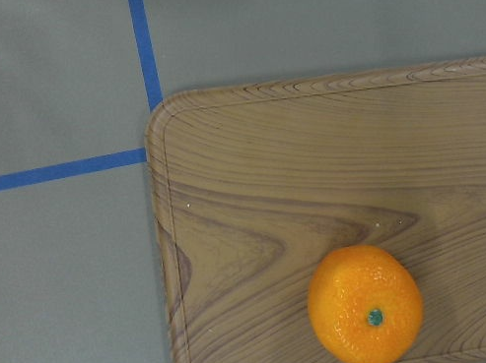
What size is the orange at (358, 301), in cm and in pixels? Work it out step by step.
True span: about 7.2 cm
Edges: (320, 263), (406, 349)
Span in pixels = sqrt((406 - 320)^2 + (349 - 263)^2) = 122 px
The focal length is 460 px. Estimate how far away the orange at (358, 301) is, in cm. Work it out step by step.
Depth = focal length * true span / span in pixels = 460 * 7.2 / 122 = 27.1 cm
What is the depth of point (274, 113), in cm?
32.2
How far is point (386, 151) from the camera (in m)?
0.328
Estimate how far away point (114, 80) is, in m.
0.322
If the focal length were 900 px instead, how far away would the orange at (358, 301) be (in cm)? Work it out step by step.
Depth = focal length * true span / span in pixels = 900 * 7.2 / 122 = 53.1 cm
